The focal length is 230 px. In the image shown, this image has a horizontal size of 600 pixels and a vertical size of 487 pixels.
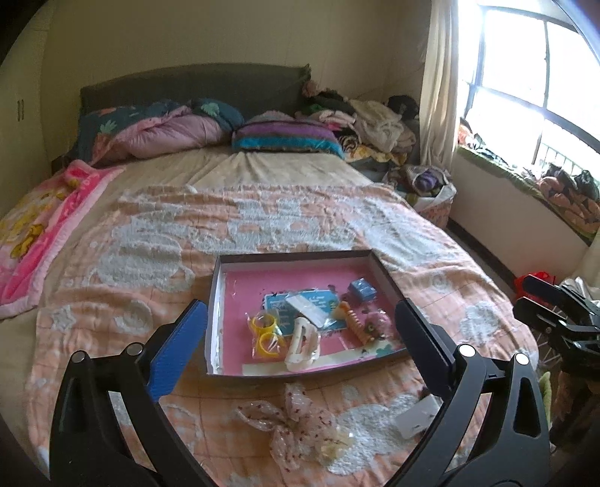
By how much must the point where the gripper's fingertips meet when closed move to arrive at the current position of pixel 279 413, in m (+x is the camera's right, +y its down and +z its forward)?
(-0.021, 0.154, 0.067)

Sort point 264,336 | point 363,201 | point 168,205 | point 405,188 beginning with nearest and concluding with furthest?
point 264,336 → point 168,205 → point 363,201 → point 405,188

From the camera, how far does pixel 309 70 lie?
1703mm

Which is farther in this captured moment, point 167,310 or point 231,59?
point 231,59

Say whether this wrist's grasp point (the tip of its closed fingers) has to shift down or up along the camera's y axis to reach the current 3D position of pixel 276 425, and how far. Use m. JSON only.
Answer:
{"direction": "down", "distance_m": 0.166}

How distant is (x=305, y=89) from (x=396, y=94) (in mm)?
934

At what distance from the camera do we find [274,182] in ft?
2.612

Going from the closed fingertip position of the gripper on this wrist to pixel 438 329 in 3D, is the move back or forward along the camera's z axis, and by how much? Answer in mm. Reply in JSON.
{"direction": "back", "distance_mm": 53}

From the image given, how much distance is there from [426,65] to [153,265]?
218.4cm

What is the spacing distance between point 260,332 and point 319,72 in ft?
7.524

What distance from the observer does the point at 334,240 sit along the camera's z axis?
533mm

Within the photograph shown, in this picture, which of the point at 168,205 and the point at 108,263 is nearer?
the point at 108,263

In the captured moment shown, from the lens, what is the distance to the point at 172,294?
34.0 centimetres

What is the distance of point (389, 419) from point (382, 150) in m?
1.773

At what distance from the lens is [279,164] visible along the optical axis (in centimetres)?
98.1

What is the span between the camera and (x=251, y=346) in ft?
0.952

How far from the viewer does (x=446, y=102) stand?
1.313m

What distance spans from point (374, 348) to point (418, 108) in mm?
2149

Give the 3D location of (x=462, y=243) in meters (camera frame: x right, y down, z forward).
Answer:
(1.311, 0.040, 1.516)

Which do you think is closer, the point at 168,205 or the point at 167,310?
the point at 167,310

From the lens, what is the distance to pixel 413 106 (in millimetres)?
1675

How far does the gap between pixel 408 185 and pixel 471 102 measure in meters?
1.427

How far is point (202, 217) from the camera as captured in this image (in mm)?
540

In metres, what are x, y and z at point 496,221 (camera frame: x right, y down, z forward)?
(1.459, -0.124, 1.241)

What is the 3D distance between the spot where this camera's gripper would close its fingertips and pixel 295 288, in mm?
269

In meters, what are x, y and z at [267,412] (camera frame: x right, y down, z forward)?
(-0.034, 0.189, 0.197)

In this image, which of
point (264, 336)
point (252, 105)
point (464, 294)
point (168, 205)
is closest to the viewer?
point (264, 336)
